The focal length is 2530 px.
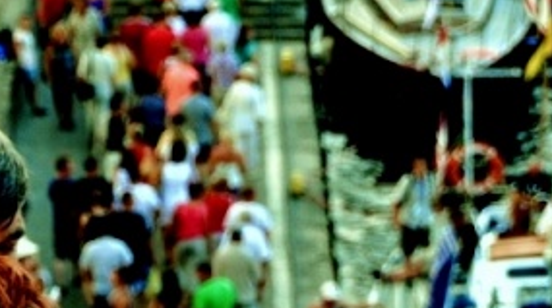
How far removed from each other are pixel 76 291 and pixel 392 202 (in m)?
11.1

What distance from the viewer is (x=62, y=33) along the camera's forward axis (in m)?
25.8

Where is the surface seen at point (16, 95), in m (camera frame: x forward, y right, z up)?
(26.03, -2.68, 0.60)

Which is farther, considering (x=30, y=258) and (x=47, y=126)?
(x=47, y=126)

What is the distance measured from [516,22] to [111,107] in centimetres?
1221

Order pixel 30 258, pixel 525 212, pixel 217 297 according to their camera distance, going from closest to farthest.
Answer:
pixel 30 258, pixel 217 297, pixel 525 212

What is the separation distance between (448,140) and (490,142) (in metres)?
1.14

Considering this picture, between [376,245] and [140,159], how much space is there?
8.69 meters

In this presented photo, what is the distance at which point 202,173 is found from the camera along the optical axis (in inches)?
888

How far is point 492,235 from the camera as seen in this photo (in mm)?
23274

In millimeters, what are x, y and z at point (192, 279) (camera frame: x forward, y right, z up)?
(20300, -670, -1013)

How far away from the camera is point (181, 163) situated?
21136 mm

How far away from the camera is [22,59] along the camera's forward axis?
25.7 metres

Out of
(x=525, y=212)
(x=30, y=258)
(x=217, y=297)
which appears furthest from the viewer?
(x=525, y=212)

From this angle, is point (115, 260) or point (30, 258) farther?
point (115, 260)

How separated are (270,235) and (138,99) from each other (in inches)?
86.9

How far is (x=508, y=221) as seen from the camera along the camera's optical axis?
2353 centimetres

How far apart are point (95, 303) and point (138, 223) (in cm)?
84

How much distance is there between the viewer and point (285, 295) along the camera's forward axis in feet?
75.7

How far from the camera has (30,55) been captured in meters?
25.7

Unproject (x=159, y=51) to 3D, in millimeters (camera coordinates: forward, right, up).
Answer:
(25286, -1162, 1026)

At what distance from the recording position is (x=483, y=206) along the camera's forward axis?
2835 centimetres

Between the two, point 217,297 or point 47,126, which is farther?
point 47,126
